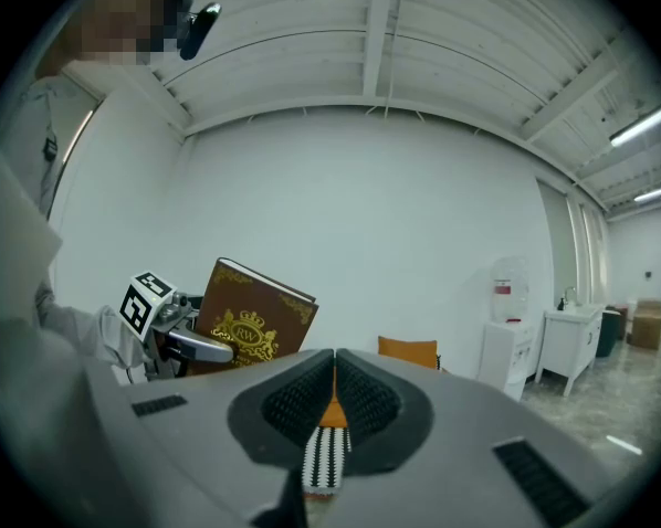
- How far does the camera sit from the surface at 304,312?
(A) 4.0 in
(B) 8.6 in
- B
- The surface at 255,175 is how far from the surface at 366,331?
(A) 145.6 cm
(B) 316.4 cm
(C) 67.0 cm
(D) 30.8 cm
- A
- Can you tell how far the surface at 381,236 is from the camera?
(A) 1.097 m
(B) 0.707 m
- A
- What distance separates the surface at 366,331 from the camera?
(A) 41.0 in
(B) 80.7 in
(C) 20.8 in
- A
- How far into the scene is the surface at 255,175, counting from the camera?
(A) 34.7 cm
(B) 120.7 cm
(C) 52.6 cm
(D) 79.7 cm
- B
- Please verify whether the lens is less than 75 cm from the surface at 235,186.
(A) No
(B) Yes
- A
